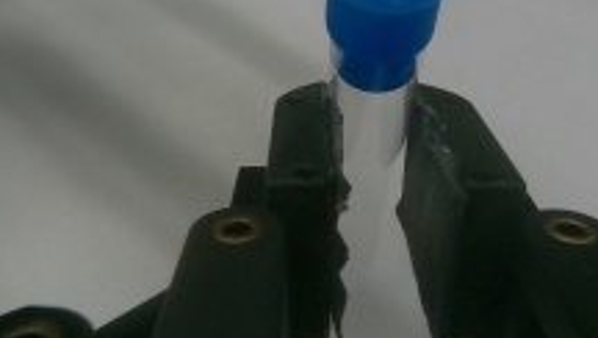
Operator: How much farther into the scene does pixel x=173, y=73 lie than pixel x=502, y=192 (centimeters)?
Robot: Roughly 20.6 cm
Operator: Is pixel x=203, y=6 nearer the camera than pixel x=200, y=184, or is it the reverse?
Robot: Pixel x=200, y=184
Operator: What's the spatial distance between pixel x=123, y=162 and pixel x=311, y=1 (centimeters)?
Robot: Roughly 13.0 cm
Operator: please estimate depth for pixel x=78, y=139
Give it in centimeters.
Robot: Roughly 26.0 cm
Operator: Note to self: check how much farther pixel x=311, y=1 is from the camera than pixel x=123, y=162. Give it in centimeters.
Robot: Roughly 5.7 cm
